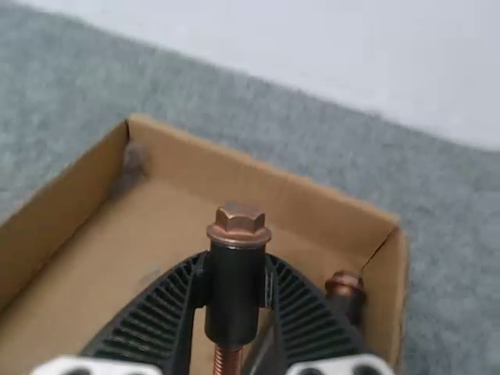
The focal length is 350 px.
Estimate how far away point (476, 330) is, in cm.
18.4
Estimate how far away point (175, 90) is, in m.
0.28
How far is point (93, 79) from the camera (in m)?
0.27
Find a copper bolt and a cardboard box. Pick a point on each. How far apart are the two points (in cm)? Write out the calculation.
Copper bolt: at (238, 226), depth ≈ 11.0 cm
Cardboard box: at (86, 245), depth ≈ 17.9 cm
Difference in the image plane ≈ 8.3 cm
Depth difference = 17.9 - 11.0 = 6.9 cm
Straight-line distance = sqrt(difference in the image plane^2 + depth difference^2) = sqrt(8.3^2 + 6.9^2) = 10.8 cm
